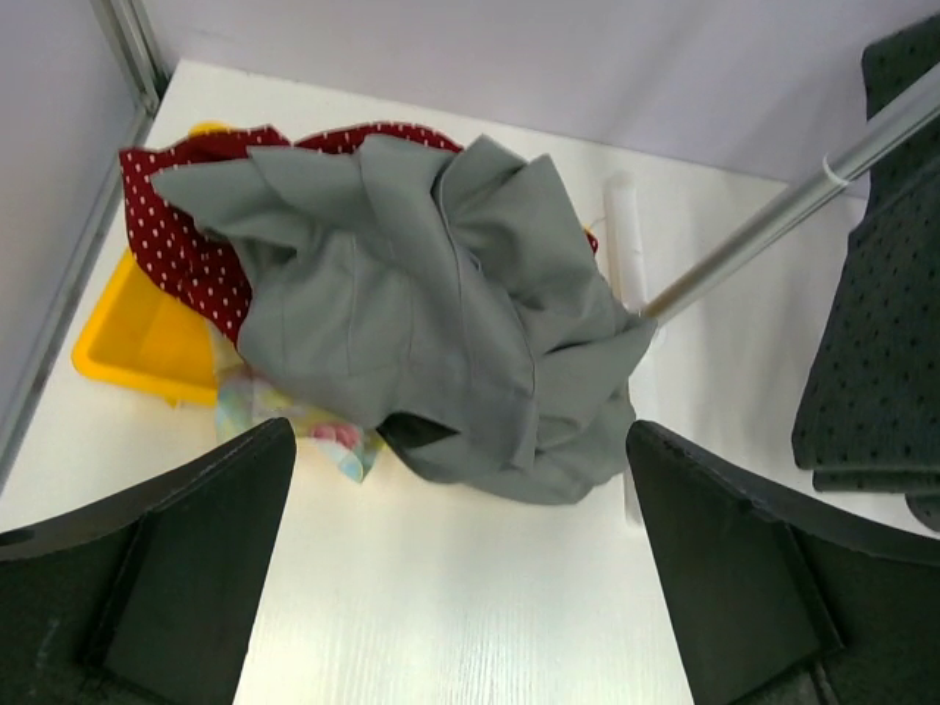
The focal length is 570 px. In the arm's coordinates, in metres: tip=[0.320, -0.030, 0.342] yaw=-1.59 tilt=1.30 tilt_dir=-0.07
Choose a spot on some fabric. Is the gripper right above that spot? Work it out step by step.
Fabric: pixel (429, 287)
Where the gripper would land: (387, 554)
Error right in the image ≈ 0.001 m
Error up in the image ≈ 0.116 m
Image right, in the arm's axes = (cos(yaw), sin(yaw)) = (cos(-1.59), sin(-1.59)) = (-0.019, -1.000)
Image up, in the arm's axes = (-sin(yaw), cos(yaw)) = (1.000, -0.019)
Move = error right × image right + error up × image up = 0.001 × (-0.019, -1.000) + 0.116 × (1.000, -0.019) = (0.116, -0.003) m
Target = tip + move = (0.320, -0.030) + (0.116, -0.003) = (0.436, -0.033) m
Distance to move = √(0.116² + (-0.003)²) = 0.116 m
Lined up (within 0.02 m)? 0.116 ≥ 0.02, so no
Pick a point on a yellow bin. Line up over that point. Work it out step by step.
Yellow bin: pixel (141, 341)
Where the gripper would land: (387, 554)
Error right in the image ≈ -0.209 m
Error up in the image ≈ 0.154 m
Image right, in the arm's axes = (cos(yaw), sin(yaw)) = (cos(-1.59), sin(-1.59)) = (-0.019, -1.000)
Image up, in the arm's axes = (-sin(yaw), cos(yaw)) = (1.000, -0.019)
Move = error right × image right + error up × image up = -0.209 × (-0.019, -1.000) + 0.154 × (1.000, -0.019) = (0.158, 0.206) m
Target = tip + move = (0.320, -0.030) + (0.158, 0.206) = (0.478, 0.176) m
Distance to move = √(0.158² + 0.206²) = 0.260 m
Lined up before moving (within 0.02 m)? 0.260 ≥ 0.02, so no
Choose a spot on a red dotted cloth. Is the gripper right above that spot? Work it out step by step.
Red dotted cloth: pixel (197, 270)
Where the gripper would land: (387, 554)
Error right in the image ≈ -0.167 m
Error up in the image ≈ 0.201 m
Image right, in the arm's axes = (cos(yaw), sin(yaw)) = (cos(-1.59), sin(-1.59)) = (-0.019, -1.000)
Image up, in the arm's axes = (-sin(yaw), cos(yaw)) = (1.000, -0.019)
Move = error right × image right + error up × image up = -0.167 × (-0.019, -1.000) + 0.201 × (1.000, -0.019) = (0.204, 0.163) m
Target = tip + move = (0.320, -0.030) + (0.204, 0.163) = (0.524, 0.133) m
Distance to move = √(0.204² + 0.163²) = 0.261 m
Lined up (within 0.02 m)? 0.261 ≥ 0.02, so no
